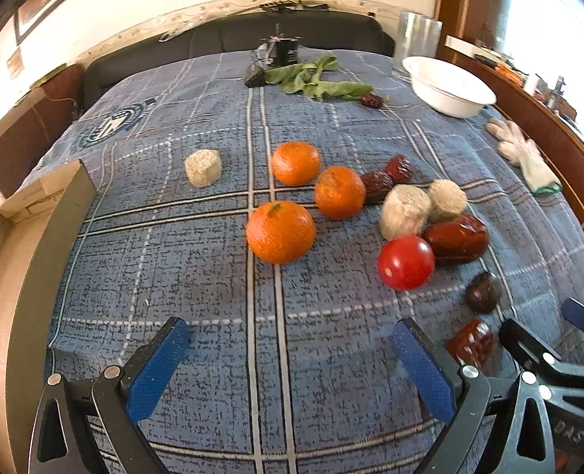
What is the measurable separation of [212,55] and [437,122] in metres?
0.521

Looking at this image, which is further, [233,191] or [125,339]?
[233,191]

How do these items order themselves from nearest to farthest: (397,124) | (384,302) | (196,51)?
(384,302), (397,124), (196,51)

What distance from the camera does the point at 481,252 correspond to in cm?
11.4

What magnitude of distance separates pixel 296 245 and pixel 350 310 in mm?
43

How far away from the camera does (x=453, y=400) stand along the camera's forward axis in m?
0.049

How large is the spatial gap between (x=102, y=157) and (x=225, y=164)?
143 millimetres

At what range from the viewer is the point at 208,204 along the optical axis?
0.515ft

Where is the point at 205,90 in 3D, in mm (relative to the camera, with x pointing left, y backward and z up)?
(126, -293, 215)

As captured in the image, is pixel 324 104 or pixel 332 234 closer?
pixel 332 234

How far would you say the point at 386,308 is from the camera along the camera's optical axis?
115 millimetres

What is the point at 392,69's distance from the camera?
37.3 centimetres

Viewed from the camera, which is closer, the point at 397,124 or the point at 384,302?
the point at 384,302

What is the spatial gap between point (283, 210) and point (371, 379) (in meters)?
0.091

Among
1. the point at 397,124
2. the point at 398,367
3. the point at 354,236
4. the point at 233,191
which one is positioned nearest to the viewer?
the point at 398,367

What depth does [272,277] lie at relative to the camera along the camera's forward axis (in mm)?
126

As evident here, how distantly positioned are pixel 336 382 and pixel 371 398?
0.061 feet

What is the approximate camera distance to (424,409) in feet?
0.266

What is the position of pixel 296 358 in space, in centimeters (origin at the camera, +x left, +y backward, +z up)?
(-0.2, -10.1, -5.5)

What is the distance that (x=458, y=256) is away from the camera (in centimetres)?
11.7

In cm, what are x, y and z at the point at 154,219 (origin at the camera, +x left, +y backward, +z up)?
(9.6, -15.0, 1.3)

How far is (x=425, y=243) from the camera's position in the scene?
0.110 m

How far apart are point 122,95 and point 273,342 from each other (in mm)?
544
